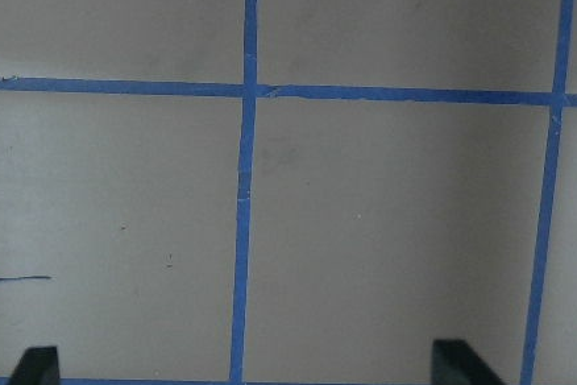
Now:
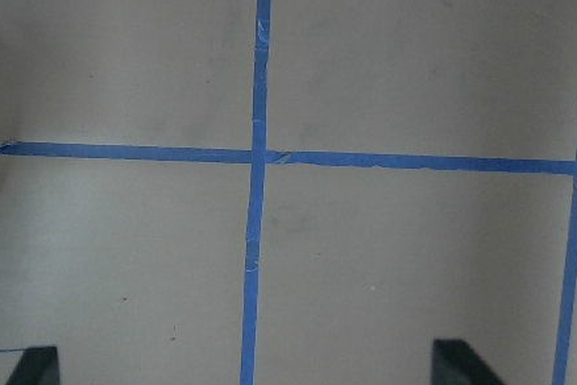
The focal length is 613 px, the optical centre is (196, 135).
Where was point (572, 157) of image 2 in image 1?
[549, 88]
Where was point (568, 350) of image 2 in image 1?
[544, 273]
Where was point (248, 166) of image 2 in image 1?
[239, 100]
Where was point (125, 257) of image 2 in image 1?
[123, 188]
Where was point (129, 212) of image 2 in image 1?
[126, 145]
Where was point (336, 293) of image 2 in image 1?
[324, 221]
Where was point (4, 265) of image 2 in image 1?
[7, 197]
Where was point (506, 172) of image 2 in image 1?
[486, 103]
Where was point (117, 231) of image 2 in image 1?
[115, 163]
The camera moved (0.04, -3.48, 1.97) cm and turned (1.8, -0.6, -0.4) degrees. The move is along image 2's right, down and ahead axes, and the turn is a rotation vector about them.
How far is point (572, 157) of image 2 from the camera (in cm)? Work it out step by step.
Same point in image 1: (549, 88)
Lens distortion: small
Without the rotation = (549, 88) rotated by (-1.8, 0.6, 0.4) degrees = (557, 110)
Disparity in y = 110 - 157 = -47 px
Pixels from centre = 110 - 135 = -25 px
Depth = (focal length * move down - pixels from centre * move ahead) / disparity = (613 * (-3.48) - (-25) * 1.97) / (-47) = (-2133.24 - (-49.25)) / (-47) = -2083.99 / (-47) = 44.3 cm
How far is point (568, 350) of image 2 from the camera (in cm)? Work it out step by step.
Same point in image 1: (544, 273)
Lens distortion: small
Without the rotation = (544, 273) rotated by (-1.8, 0.6, 0.4) degrees = (554, 297)
Disparity in y = 297 - 350 = -53 px
Pixels from centre = 297 - 135 = 162 px
Depth = (focal length * move down - pixels from centre * move ahead) / disparity = (613 * (-3.48) - 162 * 1.97) / (-53) = (-2133.24 - 319.14) / (-53) = -2452.38 / (-53) = 46.3 cm
